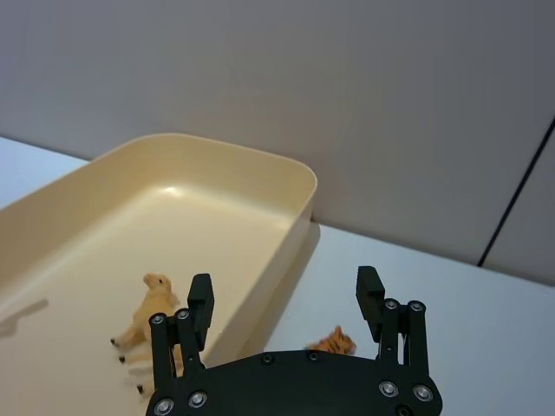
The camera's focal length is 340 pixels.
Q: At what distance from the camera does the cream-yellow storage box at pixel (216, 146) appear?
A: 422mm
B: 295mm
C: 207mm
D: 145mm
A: A
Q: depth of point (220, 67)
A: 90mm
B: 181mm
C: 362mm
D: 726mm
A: C
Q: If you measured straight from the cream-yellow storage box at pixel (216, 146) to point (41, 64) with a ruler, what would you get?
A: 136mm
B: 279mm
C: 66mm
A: B
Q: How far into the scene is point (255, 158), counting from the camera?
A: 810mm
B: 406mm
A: B
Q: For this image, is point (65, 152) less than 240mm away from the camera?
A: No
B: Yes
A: A
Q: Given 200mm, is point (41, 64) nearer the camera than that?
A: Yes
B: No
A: B
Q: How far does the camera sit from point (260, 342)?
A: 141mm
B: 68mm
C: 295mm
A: C
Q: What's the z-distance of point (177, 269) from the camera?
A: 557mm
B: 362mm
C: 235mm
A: B
